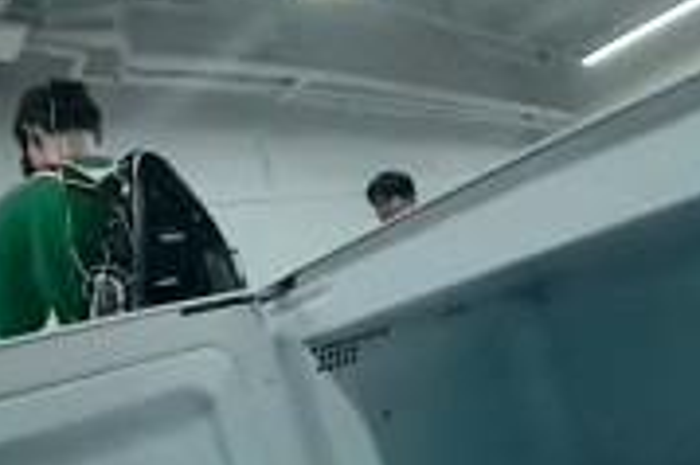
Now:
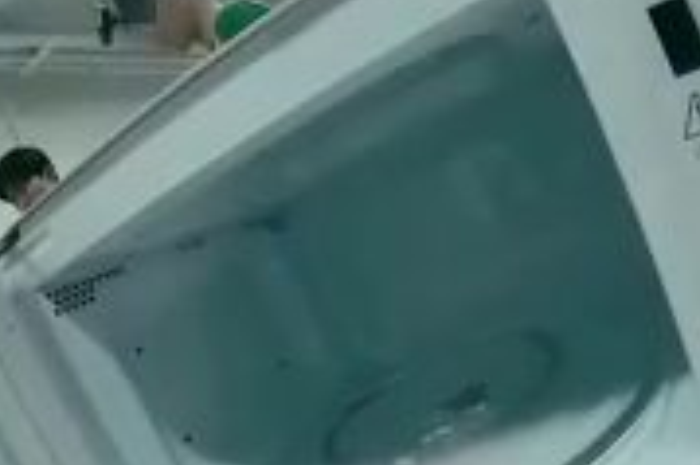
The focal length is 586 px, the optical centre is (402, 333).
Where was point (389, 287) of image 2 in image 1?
[651, 384]
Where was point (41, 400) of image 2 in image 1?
[287, 457]
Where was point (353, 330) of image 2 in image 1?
[603, 422]
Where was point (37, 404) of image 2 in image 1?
[283, 461]
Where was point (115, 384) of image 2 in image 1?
[364, 452]
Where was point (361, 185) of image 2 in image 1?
[641, 270]
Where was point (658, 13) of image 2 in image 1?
out of view
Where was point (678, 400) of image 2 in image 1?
out of view
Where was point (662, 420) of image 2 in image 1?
out of view
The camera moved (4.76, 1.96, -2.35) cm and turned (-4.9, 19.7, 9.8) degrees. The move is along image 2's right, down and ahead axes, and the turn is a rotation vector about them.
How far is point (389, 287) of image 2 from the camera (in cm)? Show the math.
Match in image 1: (651, 384)
Lens distortion: too large to triangulate
Depth by eye ≈ 49.7 cm
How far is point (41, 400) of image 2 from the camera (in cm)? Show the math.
Match in image 1: (287, 457)
Lens distortion: too large to triangulate
Depth by eye ≈ 27.2 cm
